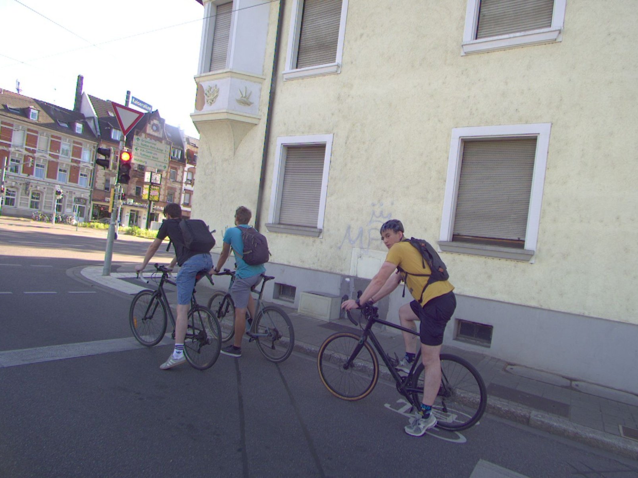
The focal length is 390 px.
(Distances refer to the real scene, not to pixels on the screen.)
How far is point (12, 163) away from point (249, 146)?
177 ft

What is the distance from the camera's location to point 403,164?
7219 millimetres

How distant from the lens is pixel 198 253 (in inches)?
177

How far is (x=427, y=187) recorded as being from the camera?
273 inches

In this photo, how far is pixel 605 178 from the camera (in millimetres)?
5423

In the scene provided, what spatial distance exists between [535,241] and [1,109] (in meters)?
61.0

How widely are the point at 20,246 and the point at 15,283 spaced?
8453mm

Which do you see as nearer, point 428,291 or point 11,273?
point 428,291

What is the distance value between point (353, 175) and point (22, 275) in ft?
25.4

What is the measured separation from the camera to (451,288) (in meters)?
3.60

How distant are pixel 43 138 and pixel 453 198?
5955cm

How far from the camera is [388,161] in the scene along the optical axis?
7390mm

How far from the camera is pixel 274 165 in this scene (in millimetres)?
9034

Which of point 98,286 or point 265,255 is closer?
point 265,255

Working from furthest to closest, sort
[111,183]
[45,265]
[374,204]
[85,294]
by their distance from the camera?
[111,183], [45,265], [85,294], [374,204]

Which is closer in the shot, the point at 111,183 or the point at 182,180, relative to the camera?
the point at 111,183

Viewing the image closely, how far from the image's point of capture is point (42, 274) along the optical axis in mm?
9669

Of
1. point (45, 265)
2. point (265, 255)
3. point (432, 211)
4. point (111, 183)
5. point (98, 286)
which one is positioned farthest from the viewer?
point (111, 183)

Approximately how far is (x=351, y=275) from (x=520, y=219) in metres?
3.20

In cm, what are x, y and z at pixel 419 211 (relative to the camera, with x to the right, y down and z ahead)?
(182, -48, 699)

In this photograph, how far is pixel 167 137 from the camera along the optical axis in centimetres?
6829

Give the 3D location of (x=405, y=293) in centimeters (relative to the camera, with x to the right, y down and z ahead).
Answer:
(81, 49, 360)

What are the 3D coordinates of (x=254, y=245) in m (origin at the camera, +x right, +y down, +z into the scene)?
(-0.81, 0.08, 5.02)
